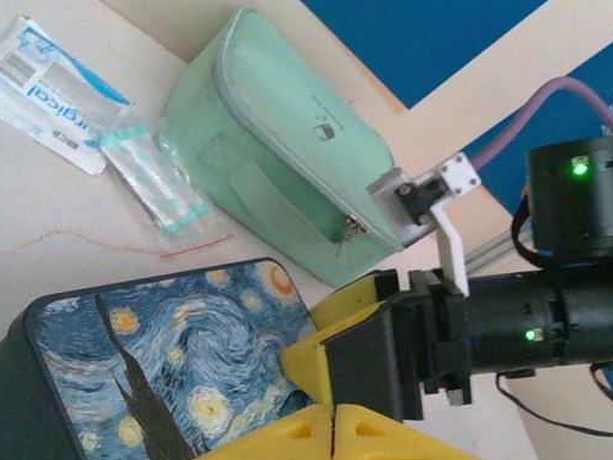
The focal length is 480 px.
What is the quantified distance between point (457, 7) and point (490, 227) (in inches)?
17.67

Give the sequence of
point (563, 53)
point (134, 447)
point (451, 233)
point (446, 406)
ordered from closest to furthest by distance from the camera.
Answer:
1. point (134, 447)
2. point (451, 233)
3. point (446, 406)
4. point (563, 53)

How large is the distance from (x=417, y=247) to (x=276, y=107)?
430 millimetres

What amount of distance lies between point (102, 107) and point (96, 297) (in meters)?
0.232

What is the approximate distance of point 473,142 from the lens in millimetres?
734

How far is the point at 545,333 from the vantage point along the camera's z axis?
0.246 m

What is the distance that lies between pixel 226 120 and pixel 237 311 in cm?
18.3

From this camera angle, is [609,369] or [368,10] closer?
[609,369]

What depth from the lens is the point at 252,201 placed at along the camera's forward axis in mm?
417

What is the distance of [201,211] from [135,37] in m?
0.214

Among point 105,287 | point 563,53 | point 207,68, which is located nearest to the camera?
point 105,287

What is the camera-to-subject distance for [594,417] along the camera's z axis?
70.7 centimetres

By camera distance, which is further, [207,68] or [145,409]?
[207,68]

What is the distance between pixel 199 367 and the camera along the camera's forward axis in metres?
0.221

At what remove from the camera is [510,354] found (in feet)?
0.819

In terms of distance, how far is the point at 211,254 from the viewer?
0.393m

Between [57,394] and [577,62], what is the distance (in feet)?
2.382

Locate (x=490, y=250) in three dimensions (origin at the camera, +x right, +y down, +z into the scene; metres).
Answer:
(0.362, 0.041, 0.927)

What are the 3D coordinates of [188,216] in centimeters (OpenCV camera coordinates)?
(-9.5, -1.0, 39.1)

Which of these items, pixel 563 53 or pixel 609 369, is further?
pixel 563 53

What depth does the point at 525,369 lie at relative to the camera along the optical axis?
0.258 meters

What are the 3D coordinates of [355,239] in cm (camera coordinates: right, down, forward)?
(4.6, 1.0, 45.1)

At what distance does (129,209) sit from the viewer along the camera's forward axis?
1.164 feet
